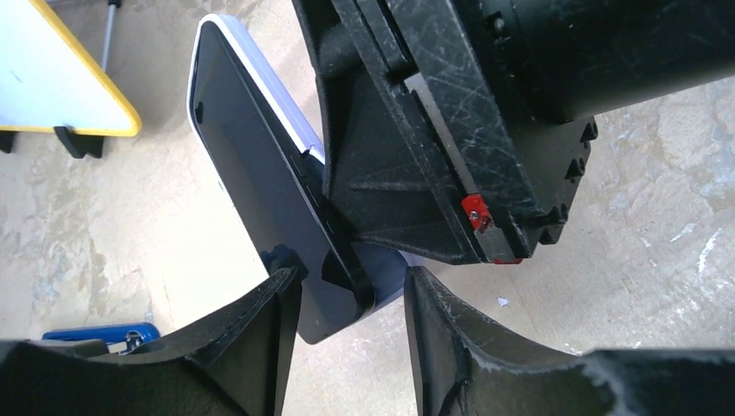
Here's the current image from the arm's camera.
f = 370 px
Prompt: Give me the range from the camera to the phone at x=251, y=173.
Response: 6.7 in.

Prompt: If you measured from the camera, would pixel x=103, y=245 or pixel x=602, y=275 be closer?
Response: Pixel x=602, y=275 is closest.

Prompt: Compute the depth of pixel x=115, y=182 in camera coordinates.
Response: It's about 13.6 in away.

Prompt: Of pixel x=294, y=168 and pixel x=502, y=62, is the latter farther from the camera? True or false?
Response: False.

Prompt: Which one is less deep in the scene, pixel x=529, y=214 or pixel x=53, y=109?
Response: Going with pixel x=529, y=214.

